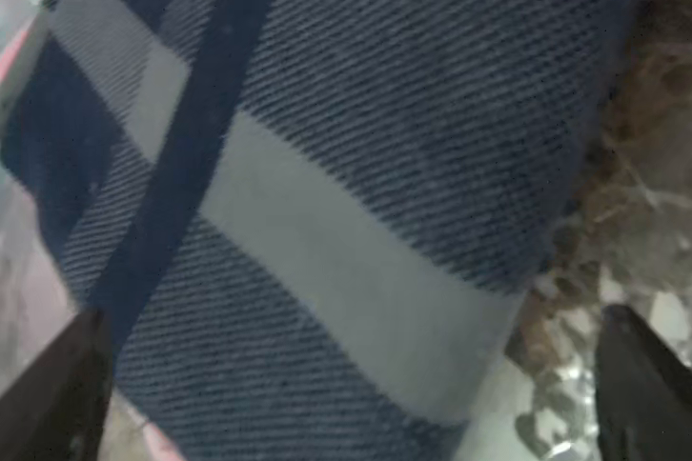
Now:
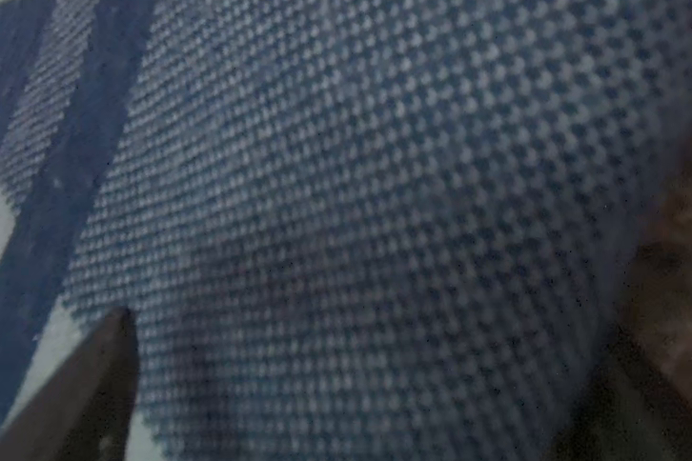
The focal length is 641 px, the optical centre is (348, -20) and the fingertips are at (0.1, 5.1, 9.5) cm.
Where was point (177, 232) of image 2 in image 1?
[333, 39]
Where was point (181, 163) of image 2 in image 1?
out of view
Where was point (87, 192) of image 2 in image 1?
[254, 30]
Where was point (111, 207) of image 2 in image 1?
[275, 36]
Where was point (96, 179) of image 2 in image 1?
[260, 21]
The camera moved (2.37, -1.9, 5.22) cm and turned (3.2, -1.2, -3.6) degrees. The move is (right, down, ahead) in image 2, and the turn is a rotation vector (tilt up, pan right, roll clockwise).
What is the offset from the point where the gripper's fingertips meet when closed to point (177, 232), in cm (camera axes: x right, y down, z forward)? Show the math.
In image 1: (333, 39)
Lens distortion: small
Without the rotation = (333, 39) rotated by (-3.2, 1.2, 3.6) degrees = (342, 75)
Parallax in x = 342 − 177 = 165 px
Pixels from centre = 342 − 348 = -6 px
Depth = (focal length × move right − pixels from centre × move ahead) / parallax = (641 × 2.37 − (-6) × 5.22) / 165 = (1519.17 − (-31.32)) / 165 = 1550.49 / 165 = 9.4 cm
Right of the camera ≈ -2.5 cm
Down from the camera ≈ 3.4 cm
Offset = (right, down, depth) − fingertips = (-2.5, 3.4, 9.4) − (0.1, 5.1, 9.5) = (-2.6, -1.7, -0.1) cm
Between the fingers? maybe
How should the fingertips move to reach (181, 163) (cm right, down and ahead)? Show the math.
In image 1: out of view, so can't triangulate
Depth ≈ 9.9 cm
Right of the camera ≈ -2.6 cm
Down from the camera ≈ 2.6 cm
Offset = (right, down, depth) − fingertips = (-2.6, 2.6, 9.9) − (0.1, 5.1, 9.5) = (-2.7, -2.5, 0.4) cm
Between the fingers? no
